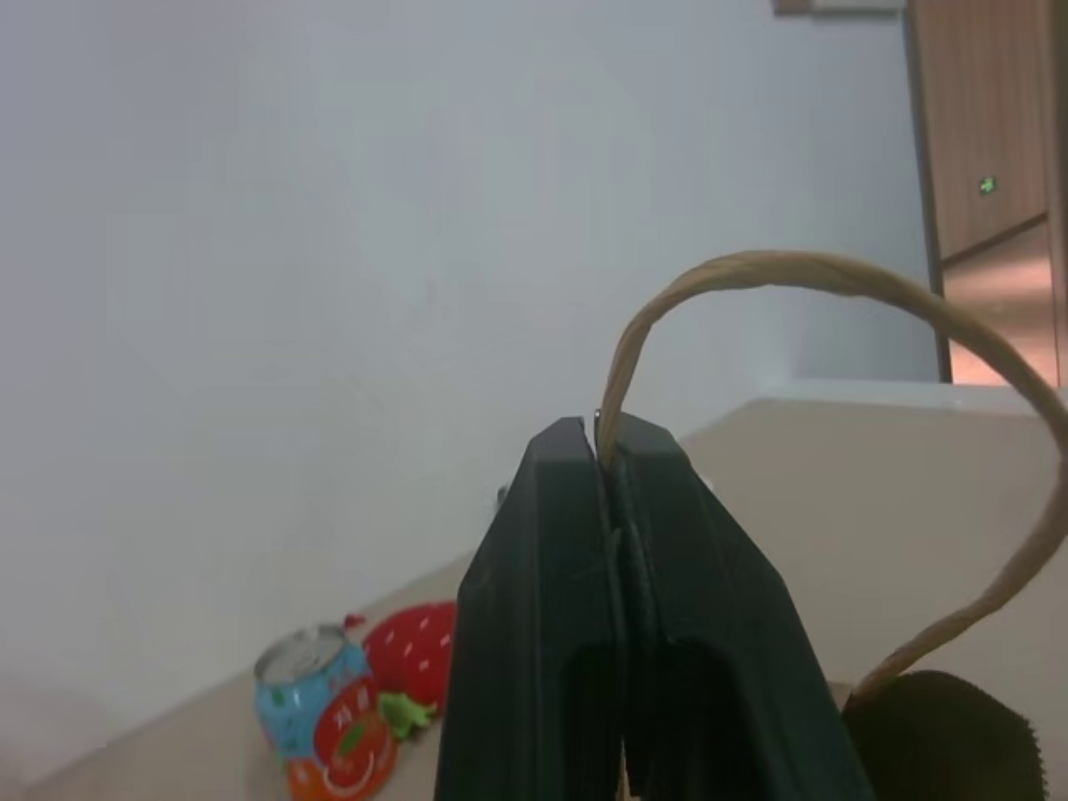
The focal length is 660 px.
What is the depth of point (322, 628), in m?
0.402
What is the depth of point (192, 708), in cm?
50.3
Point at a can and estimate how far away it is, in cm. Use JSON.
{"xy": [317, 693], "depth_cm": 36.0}
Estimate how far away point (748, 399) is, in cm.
87.8
